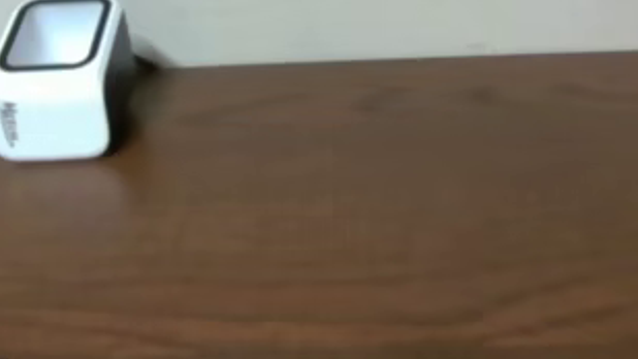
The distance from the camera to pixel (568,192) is 416 mm.
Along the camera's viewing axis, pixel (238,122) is 523 mm out.
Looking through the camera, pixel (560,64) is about 575 mm away.
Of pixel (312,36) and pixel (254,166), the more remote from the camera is pixel (312,36).
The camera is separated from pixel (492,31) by 588 mm.
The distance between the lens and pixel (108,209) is 435 mm.
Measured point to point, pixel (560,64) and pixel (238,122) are 284 mm apart.
